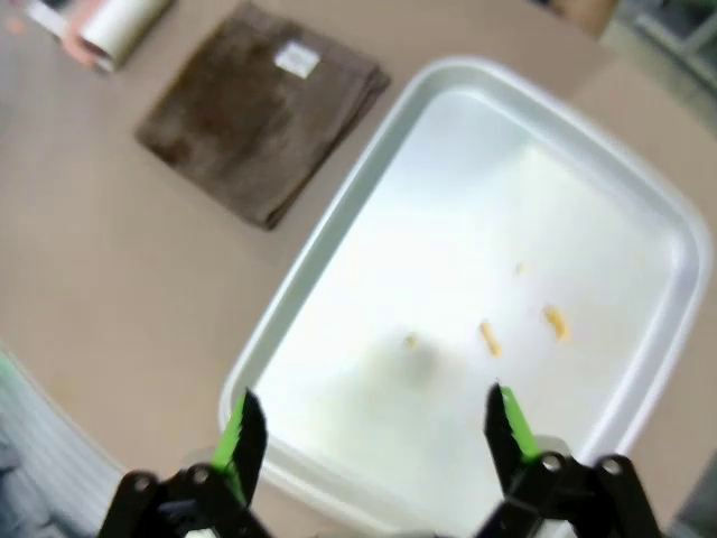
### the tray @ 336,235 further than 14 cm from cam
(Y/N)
Y

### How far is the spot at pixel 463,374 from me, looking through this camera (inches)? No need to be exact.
12 in

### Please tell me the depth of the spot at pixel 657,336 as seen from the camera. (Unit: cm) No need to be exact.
28 cm

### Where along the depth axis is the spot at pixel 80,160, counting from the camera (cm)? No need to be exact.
32 cm

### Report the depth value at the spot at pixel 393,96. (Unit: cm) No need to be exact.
31 cm

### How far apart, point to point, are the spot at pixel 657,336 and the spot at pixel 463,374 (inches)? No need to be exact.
7 in

